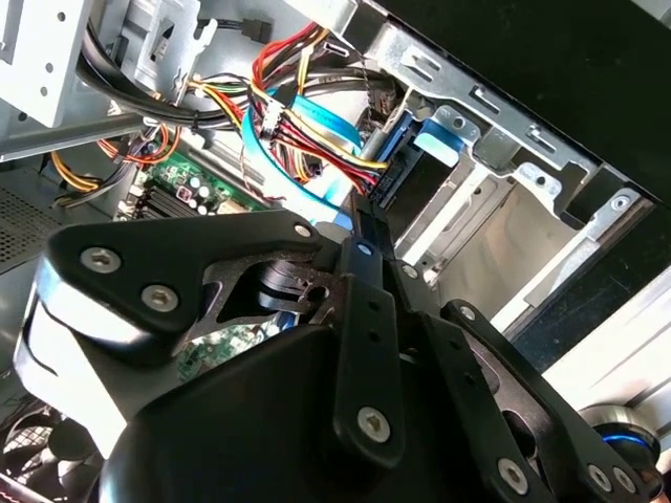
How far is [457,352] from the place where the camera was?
0.092 meters

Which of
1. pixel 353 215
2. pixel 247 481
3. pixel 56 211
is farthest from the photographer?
pixel 56 211

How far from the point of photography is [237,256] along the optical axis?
9.5 centimetres

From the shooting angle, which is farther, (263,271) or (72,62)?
(72,62)

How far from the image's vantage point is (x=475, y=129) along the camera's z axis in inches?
5.65

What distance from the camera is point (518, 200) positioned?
0.880 ft

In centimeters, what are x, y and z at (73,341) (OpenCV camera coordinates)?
(-4.5, 1.6, 7.1)

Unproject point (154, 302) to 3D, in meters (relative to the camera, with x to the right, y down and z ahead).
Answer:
(-0.032, 0.009, 0.073)

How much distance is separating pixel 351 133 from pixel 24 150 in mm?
162

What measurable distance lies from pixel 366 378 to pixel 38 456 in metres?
0.361

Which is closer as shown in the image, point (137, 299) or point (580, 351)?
point (137, 299)

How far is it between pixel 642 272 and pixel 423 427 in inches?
4.23

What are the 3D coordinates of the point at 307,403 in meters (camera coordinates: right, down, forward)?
(-0.005, 0.027, 0.072)

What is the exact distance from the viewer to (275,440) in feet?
0.210

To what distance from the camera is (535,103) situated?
123 millimetres

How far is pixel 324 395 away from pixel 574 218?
0.367ft

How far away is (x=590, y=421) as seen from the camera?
1.159 ft

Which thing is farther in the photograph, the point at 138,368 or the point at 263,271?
the point at 263,271

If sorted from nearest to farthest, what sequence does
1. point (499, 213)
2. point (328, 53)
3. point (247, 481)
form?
point (247, 481) → point (328, 53) → point (499, 213)

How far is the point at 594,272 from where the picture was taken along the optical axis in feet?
0.459

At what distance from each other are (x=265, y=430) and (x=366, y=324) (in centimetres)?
3.2

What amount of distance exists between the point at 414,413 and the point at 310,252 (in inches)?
2.06

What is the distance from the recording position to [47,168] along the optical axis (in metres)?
0.357
